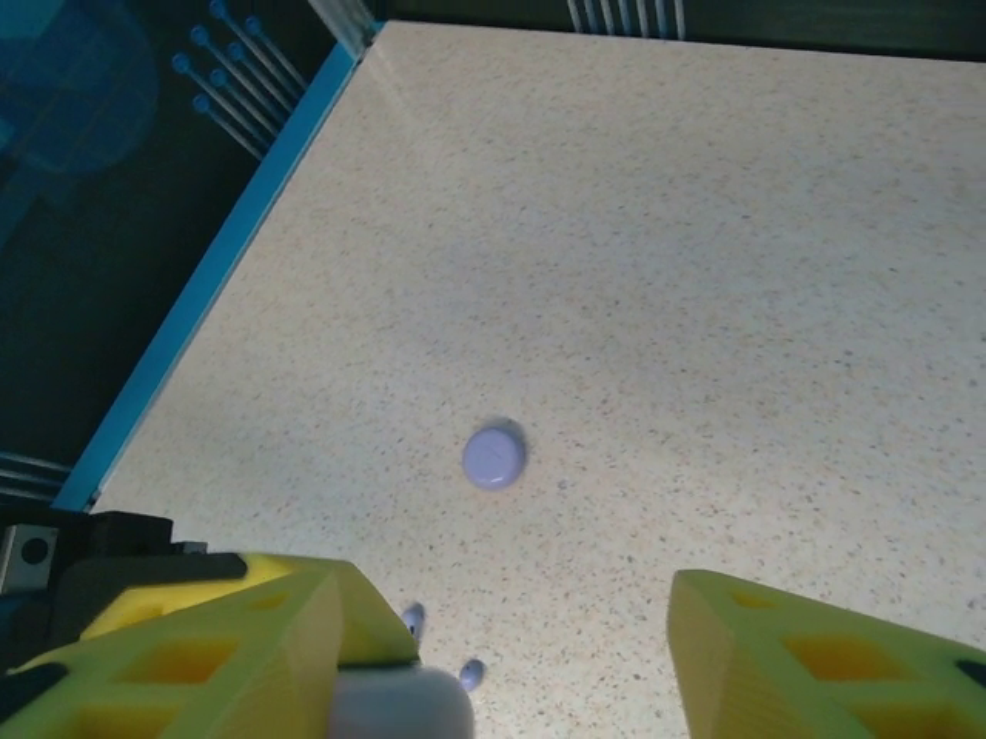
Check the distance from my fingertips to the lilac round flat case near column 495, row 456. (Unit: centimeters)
37.1 cm
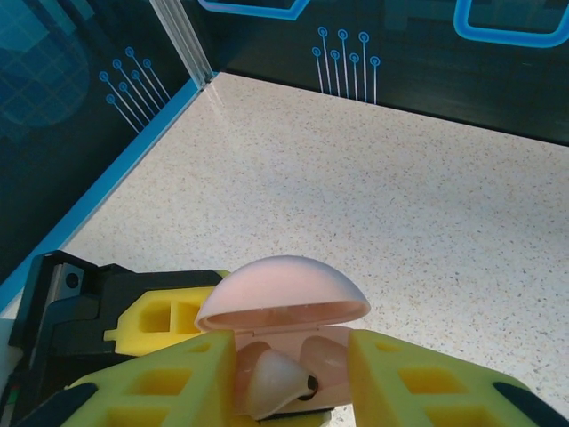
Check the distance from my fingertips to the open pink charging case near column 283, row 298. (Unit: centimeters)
1.6 cm
